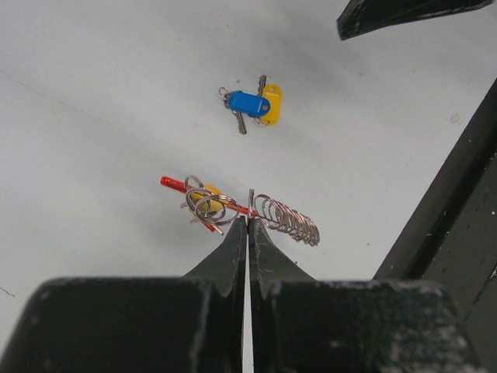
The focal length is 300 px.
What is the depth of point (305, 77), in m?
0.356
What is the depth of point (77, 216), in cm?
32.7
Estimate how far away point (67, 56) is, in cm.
35.2
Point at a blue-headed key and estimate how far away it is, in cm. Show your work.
Pixel: (249, 104)
Endpoints: (227, 99), (269, 110)
Size in pixels = sqrt((269 - 227)^2 + (110 - 99)^2) = 43 px
Real size ≈ 4.9 cm
Distance = focal length * real size / size in pixels = 300 * 4.9 / 43 = 34.2 cm
